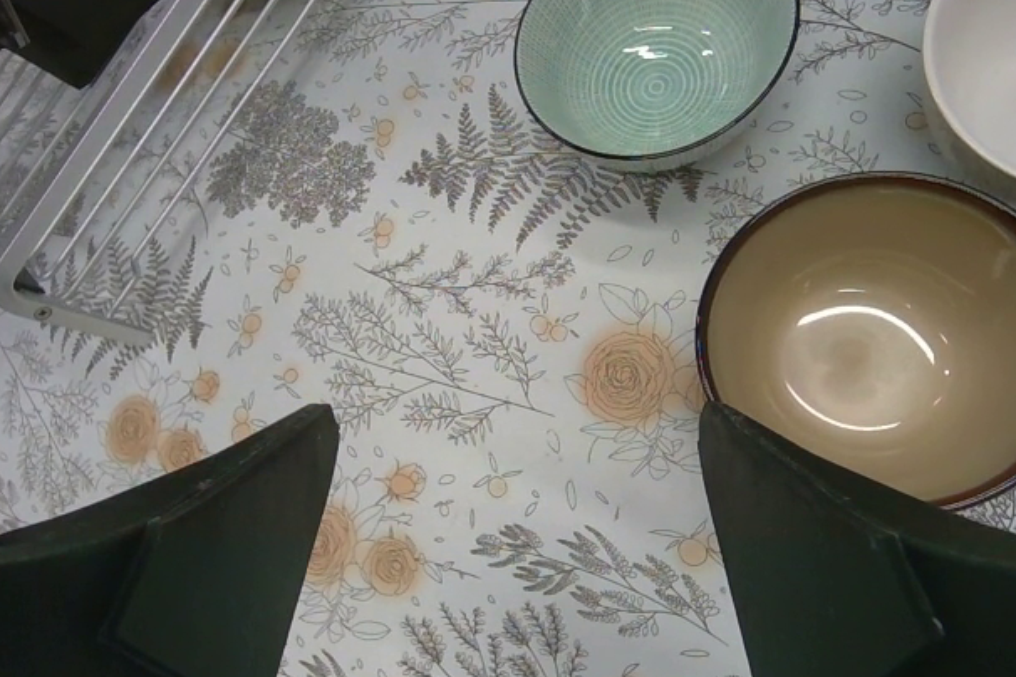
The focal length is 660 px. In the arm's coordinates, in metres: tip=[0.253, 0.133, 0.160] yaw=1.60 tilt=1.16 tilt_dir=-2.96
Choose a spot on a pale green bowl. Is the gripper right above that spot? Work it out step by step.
Pale green bowl: pixel (658, 34)
Spot straight below the gripper: (633, 463)
Error right in the picture ≈ 0.025 m
Error up in the picture ≈ 0.190 m
Picture right, in the arm's axes = (cos(yaw), sin(yaw)) = (cos(1.60), sin(1.60)) = (-0.029, 1.000)
Picture up, in the arm's axes = (-sin(yaw), cos(yaw)) = (-1.000, -0.029)
Move = error right · picture right + error up · picture up = 0.025 · (-0.029, 1.000) + 0.190 · (-1.000, -0.029) = (-0.191, 0.019) m
New position = tip + move = (0.253, 0.133) + (-0.191, 0.019) = (0.062, 0.152) m
Distance to move = √((-0.191)² + 0.019²) = 0.192 m
Lined up (within 0.02 m)? 0.192 ≥ 0.02, so no
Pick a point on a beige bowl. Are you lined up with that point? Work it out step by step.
Beige bowl: pixel (877, 319)
Spot straight below the gripper: (633, 463)
Error right in the picture ≈ 0.099 m
Error up in the picture ≈ 0.050 m
Picture right, in the arm's axes = (cos(yaw), sin(yaw)) = (cos(1.60), sin(1.60)) = (-0.029, 1.000)
Picture up, in the arm's axes = (-sin(yaw), cos(yaw)) = (-1.000, -0.029)
Move = error right · picture right + error up · picture up = 0.099 · (-0.029, 1.000) + 0.050 · (-1.000, -0.029) = (-0.053, 0.098) m
New position = tip + move = (0.253, 0.133) + (-0.053, 0.098) = (0.200, 0.231) m
Distance to move = √((-0.053)² + 0.098²) = 0.111 m
Lined up (within 0.02 m)? 0.111 ≥ 0.02, so no
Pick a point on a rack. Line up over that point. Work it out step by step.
Rack: pixel (79, 163)
Spot straight below the gripper: (633, 463)
Error right in the picture ≈ -0.242 m
Error up in the picture ≈ 0.140 m
Picture right, in the arm's axes = (cos(yaw), sin(yaw)) = (cos(1.60), sin(1.60)) = (-0.029, 1.000)
Picture up, in the arm's axes = (-sin(yaw), cos(yaw)) = (-1.000, -0.029)
Move = error right · picture right + error up · picture up = -0.242 · (-0.029, 1.000) + 0.140 · (-1.000, -0.029) = (-0.133, -0.246) m
New position = tip + move = (0.253, 0.133) + (-0.133, -0.246) = (0.120, -0.113) m
Distance to move = √((-0.133)² + (-0.246)²) = 0.280 m
Lined up before moving (within 0.02 m)? 0.280 ≥ 0.02, so no
